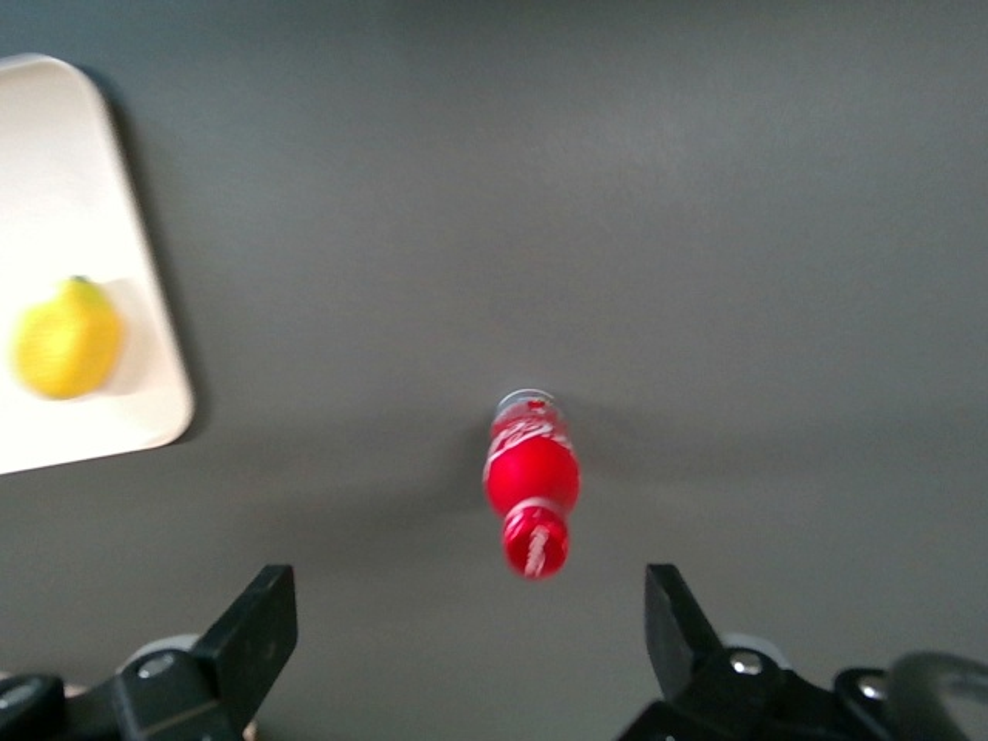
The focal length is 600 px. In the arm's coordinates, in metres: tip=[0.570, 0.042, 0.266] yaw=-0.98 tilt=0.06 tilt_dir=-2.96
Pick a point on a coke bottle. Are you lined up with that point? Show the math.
Coke bottle: pixel (533, 470)
Where the gripper would land: (497, 379)
Gap right in the picture ≈ 0.021 m
Gap up in the picture ≈ -0.017 m
Picture right, in the arm's axes = (cos(yaw), sin(yaw)) = (cos(-0.98), sin(-0.98)) = (0.557, -0.830)
Picture up, in the arm's axes = (-sin(yaw), cos(yaw)) = (0.830, 0.557)
Move = gap right · picture right + gap up · picture up = 0.021 · (0.557, -0.830) + (-0.017) · (0.830, 0.557) = (-0.002, -0.027) m
New position = tip + move = (0.570, 0.042) + (-0.002, -0.027) = (0.568, 0.015) m
Distance to move = √((-0.002)² + (-0.027)²) = 0.027 m
Lined up (within 0.02 m)? 0.027 ≥ 0.02, so no
